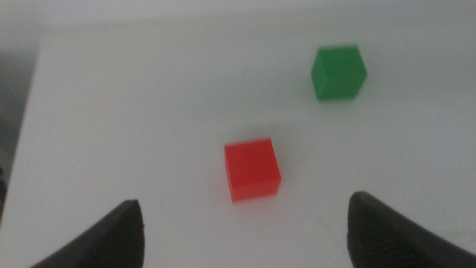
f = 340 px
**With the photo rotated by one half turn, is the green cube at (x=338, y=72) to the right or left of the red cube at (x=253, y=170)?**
left

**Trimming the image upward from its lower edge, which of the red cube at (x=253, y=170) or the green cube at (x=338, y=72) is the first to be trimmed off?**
the red cube

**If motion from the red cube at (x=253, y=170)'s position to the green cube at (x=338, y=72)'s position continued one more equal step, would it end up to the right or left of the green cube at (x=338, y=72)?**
right

